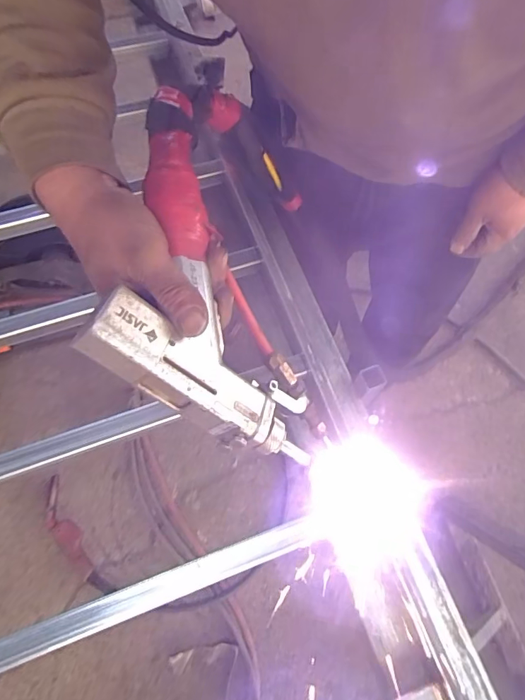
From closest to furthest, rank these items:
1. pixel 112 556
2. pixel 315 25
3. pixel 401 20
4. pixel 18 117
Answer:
pixel 401 20 → pixel 315 25 → pixel 18 117 → pixel 112 556

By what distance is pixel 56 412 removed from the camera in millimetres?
1279

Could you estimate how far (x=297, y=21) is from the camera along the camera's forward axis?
0.885 ft

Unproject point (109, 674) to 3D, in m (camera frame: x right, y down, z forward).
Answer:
(-0.330, 0.704, 1.057)

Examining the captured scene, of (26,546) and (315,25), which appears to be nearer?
(315,25)

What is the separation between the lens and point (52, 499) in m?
1.199

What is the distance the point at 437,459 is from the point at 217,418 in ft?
3.443

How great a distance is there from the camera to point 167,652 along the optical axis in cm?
105.9

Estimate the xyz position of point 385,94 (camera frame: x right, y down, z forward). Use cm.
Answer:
(8.9, -18.5, 31.0)

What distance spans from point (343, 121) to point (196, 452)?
3.260 ft

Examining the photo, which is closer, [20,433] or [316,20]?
[316,20]

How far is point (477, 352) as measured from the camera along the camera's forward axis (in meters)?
1.293

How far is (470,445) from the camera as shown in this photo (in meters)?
1.205

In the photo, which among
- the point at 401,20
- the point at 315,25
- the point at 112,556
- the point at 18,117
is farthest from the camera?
the point at 112,556

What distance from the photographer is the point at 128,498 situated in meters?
1.200

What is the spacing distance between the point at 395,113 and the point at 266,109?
266 millimetres

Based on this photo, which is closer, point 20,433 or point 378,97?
point 378,97

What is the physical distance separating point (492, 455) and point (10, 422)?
1270mm

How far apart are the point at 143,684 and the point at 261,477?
1.624 feet

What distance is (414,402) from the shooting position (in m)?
1.242

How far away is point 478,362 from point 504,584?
1.817 feet

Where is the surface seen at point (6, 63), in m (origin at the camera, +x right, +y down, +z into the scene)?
(-0.170, -0.193, 0.296)

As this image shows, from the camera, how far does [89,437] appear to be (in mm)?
393
